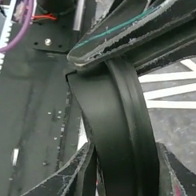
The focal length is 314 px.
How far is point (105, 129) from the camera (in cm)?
12.9
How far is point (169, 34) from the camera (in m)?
0.129
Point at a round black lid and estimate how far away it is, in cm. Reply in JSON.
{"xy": [119, 132], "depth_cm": 13.0}
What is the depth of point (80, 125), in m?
0.484
